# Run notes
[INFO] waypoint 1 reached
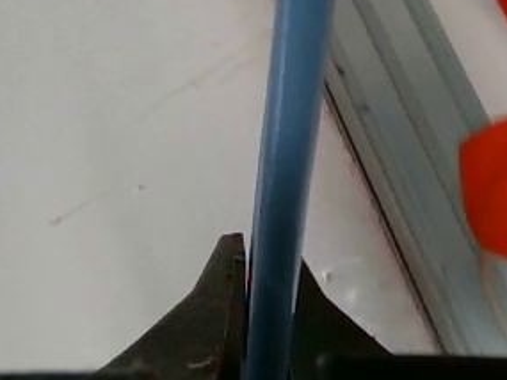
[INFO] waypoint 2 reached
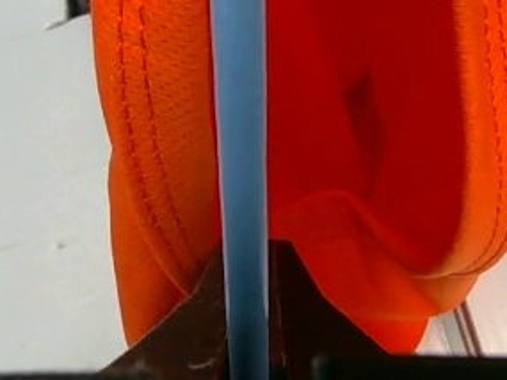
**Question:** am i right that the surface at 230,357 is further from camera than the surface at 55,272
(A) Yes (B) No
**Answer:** (B)

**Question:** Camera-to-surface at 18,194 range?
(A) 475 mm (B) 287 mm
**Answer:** (A)

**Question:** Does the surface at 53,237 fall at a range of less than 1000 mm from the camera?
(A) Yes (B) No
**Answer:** (A)

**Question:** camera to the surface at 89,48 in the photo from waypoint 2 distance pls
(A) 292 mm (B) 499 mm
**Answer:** (B)

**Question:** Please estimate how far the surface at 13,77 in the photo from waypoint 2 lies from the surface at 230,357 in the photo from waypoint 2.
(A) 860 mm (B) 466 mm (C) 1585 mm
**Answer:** (B)

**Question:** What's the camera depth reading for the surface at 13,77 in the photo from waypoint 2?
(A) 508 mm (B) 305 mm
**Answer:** (A)

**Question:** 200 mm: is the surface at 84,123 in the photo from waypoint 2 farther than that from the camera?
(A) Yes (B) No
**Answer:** (A)

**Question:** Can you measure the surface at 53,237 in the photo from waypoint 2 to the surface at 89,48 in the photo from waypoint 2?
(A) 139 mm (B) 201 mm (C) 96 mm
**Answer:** (A)

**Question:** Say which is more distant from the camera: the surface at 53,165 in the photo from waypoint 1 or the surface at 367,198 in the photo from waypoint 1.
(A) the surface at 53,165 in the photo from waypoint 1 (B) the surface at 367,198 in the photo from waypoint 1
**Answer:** (A)

